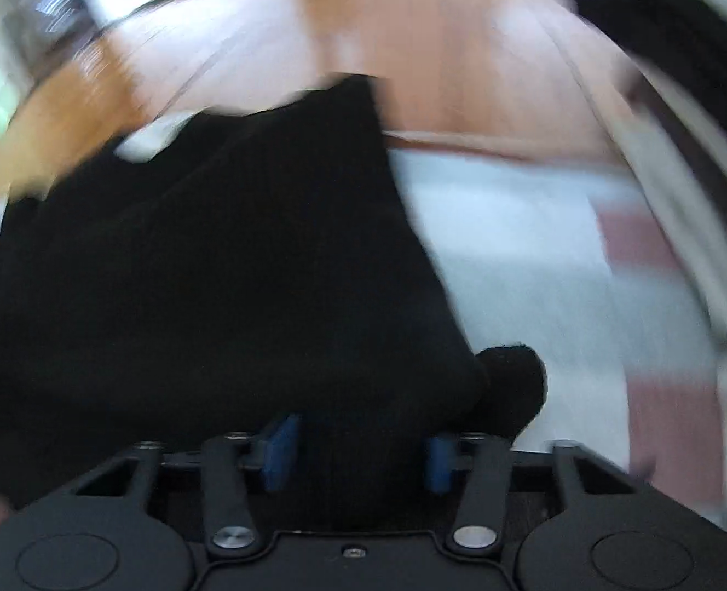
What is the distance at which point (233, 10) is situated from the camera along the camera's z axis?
0.68m

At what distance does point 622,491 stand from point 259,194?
0.19 meters

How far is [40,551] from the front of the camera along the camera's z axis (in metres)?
0.04

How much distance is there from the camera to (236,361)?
0.17m

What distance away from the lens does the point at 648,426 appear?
6.06 inches

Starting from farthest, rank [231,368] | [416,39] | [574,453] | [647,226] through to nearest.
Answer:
1. [416,39]
2. [647,226]
3. [231,368]
4. [574,453]

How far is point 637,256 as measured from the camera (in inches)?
8.10

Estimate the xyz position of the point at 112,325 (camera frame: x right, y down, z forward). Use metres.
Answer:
(-0.132, 0.014, 0.185)

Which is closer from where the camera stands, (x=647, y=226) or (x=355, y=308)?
(x=355, y=308)

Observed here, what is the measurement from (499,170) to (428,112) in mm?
93

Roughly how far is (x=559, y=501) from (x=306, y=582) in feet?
0.16

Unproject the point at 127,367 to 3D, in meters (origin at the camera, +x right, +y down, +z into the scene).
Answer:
(-0.116, 0.034, 0.174)

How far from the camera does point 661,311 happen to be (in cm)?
18.4

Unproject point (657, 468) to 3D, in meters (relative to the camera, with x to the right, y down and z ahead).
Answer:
(0.141, 0.078, 0.142)

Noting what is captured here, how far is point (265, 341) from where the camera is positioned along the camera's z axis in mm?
170

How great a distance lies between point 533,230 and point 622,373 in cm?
9.8

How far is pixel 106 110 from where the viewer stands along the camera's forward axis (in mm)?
483

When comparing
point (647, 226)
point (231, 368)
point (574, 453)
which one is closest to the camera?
point (574, 453)

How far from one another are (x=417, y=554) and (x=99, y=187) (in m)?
0.31

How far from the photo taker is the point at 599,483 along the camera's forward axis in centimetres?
7.0

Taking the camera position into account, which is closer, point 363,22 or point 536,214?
point 536,214

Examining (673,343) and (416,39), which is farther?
(416,39)

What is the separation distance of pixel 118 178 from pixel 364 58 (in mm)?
289
